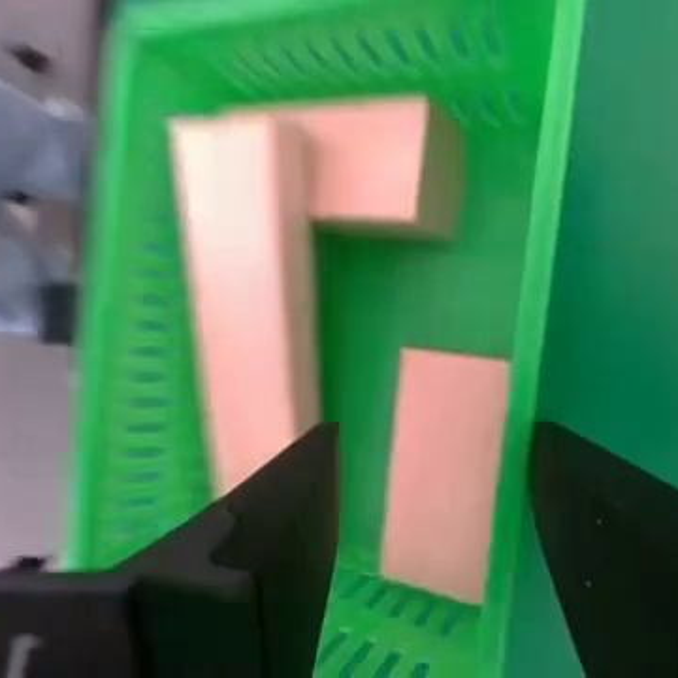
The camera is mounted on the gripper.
fingertips to the green tray at (x=204, y=55) along approach axis (cm) = 7.4
the green tray at (x=204, y=55) horizontal side vs hand = left
depth at the pale tan block at (x=238, y=157) (cm) = 15.0
lateral move to align with the pale tan block at (x=238, y=157) (cm; count right as positive) = -4.4
